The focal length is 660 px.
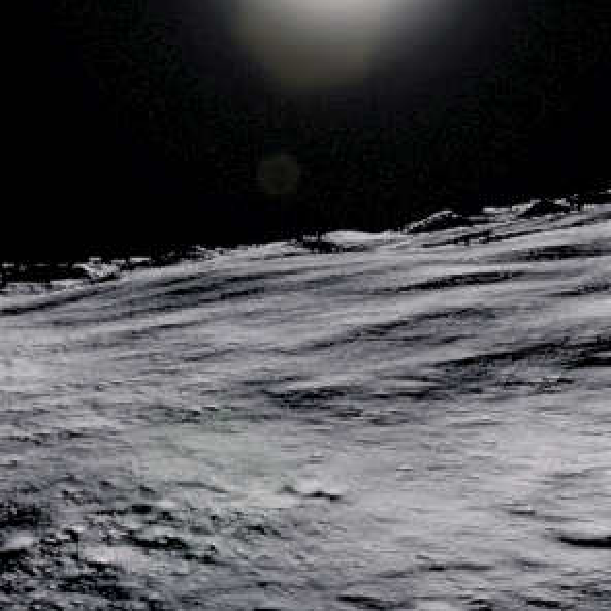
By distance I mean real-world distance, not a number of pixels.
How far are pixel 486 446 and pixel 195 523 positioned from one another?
1016 cm

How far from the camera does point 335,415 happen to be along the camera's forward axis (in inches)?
1166

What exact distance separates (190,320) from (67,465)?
1769 inches

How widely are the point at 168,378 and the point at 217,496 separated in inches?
771

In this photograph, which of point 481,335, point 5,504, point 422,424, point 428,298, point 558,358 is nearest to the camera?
point 5,504

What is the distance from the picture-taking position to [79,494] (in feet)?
77.2

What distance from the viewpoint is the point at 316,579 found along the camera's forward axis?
1635 centimetres

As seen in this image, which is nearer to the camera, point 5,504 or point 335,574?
point 335,574

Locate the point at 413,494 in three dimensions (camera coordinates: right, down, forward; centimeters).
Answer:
(313, 552, 2041)

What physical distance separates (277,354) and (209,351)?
7.02 meters

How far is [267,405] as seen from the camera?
32208 mm

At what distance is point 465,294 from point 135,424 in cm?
3595

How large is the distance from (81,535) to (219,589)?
19.9 feet

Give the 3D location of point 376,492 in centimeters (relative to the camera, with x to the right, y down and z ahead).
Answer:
(209, 562, 2092)

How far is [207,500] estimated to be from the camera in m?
21.9

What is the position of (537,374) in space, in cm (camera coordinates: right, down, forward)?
(1060, 310, 3167)

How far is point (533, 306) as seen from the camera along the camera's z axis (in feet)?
162

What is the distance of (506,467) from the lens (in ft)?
70.6

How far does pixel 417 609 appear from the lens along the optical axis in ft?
47.6

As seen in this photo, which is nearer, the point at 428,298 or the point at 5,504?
the point at 5,504

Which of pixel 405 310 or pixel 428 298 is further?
pixel 428 298

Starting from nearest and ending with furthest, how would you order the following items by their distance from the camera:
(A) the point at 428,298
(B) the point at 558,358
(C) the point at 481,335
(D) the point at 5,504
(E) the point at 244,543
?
(E) the point at 244,543
(D) the point at 5,504
(B) the point at 558,358
(C) the point at 481,335
(A) the point at 428,298

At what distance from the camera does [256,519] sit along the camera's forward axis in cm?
2006
